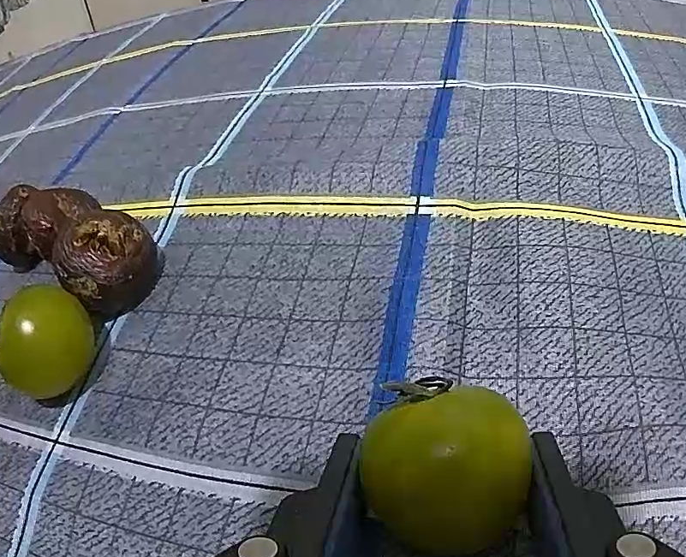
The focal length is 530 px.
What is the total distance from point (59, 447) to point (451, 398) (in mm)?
127

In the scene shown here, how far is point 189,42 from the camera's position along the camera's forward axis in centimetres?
39.2

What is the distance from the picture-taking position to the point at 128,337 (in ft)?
0.569

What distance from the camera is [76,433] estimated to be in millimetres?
149

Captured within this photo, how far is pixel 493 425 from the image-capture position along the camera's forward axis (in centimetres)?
9.6

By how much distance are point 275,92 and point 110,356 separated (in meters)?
0.177

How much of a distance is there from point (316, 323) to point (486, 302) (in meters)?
0.052

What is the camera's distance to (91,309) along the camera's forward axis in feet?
0.574

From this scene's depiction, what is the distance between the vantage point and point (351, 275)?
0.173 meters

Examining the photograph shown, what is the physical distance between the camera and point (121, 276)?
17.4 cm

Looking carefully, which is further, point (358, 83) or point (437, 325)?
point (358, 83)

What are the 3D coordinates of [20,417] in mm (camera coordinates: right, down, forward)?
(-118, 46, 158)

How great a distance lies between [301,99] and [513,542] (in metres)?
0.236

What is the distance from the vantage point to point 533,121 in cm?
22.3

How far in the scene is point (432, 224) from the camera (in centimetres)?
18.3

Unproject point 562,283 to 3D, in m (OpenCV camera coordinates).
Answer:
(0.068, 0.001, 0.154)

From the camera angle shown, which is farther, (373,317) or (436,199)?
(436,199)

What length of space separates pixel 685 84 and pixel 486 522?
0.275m

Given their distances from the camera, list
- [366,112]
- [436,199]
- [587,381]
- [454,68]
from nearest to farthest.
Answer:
[587,381]
[436,199]
[366,112]
[454,68]

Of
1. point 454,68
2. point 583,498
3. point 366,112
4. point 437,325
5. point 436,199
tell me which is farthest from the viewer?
point 454,68

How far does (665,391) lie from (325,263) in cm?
11.6

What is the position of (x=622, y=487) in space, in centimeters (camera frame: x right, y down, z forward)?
(6.6, 5.1, 10.7)

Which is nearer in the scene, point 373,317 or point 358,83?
point 373,317
